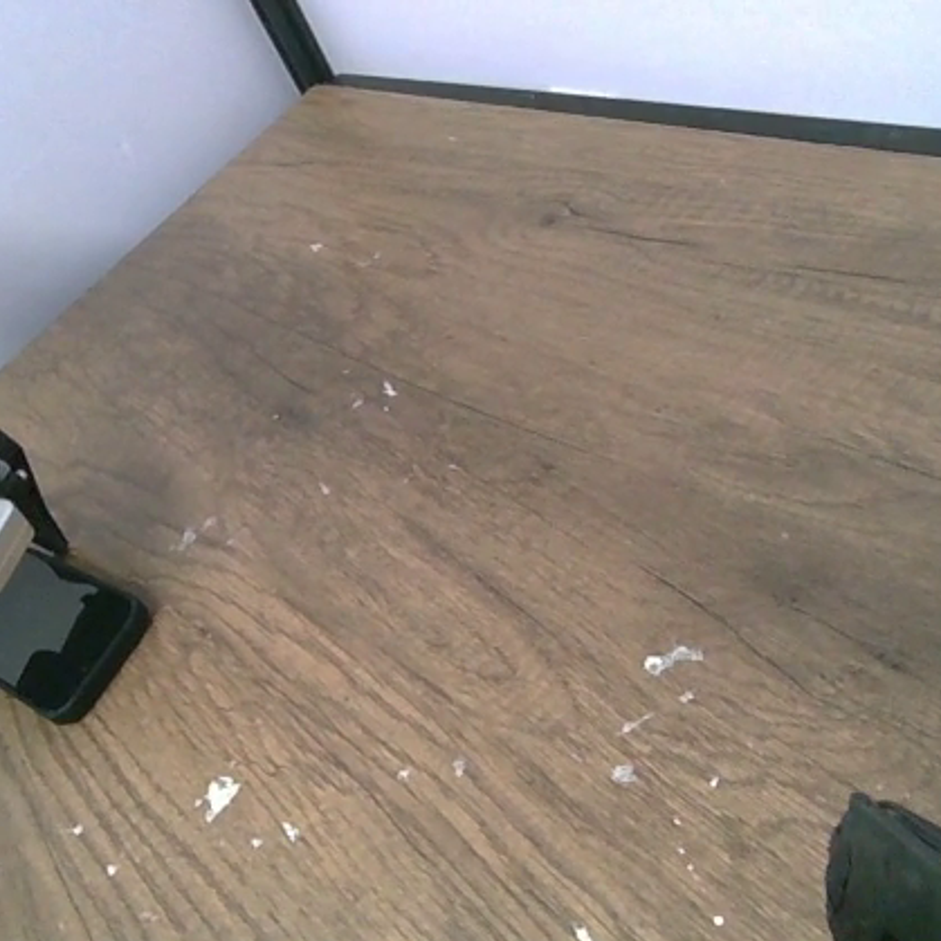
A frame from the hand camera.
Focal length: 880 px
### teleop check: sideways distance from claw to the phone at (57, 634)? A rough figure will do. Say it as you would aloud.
nineteen centimetres left

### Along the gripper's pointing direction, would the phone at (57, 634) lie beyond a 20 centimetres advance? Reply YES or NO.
YES

